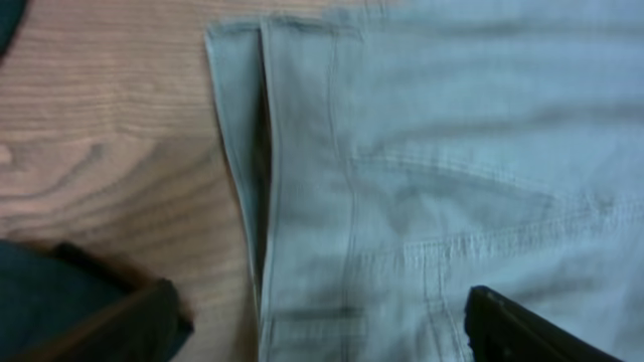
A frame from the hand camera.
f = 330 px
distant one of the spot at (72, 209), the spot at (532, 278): spot at (532, 278)
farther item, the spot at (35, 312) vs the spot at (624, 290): spot at (624, 290)
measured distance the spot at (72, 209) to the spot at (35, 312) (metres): 0.048
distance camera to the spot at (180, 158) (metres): 0.171
